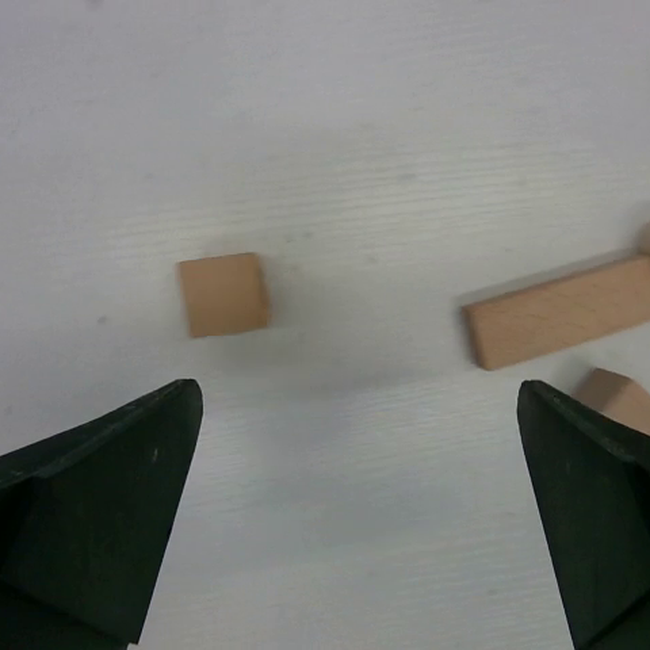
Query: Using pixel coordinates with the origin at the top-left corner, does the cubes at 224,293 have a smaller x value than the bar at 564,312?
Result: yes
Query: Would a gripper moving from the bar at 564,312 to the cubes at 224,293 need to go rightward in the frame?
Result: no
